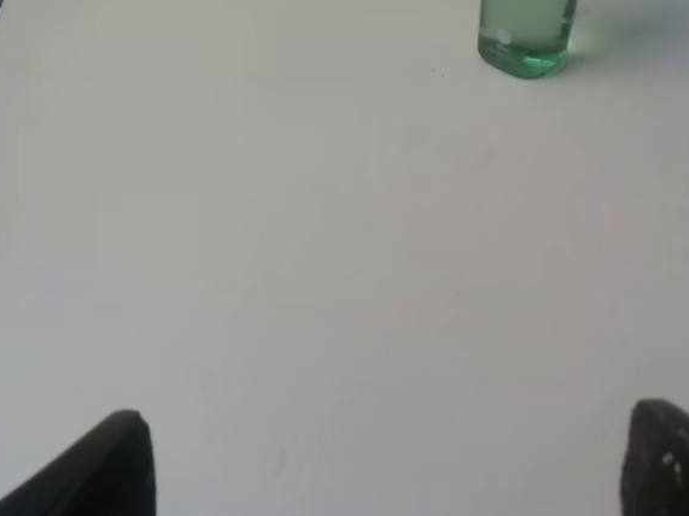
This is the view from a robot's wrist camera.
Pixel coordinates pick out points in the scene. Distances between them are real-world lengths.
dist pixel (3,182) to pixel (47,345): 13.6 cm
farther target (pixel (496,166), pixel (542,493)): Pixel (496,166)
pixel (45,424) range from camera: 40.2 cm
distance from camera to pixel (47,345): 42.9 cm
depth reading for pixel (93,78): 55.3 cm
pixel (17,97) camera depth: 54.6 cm
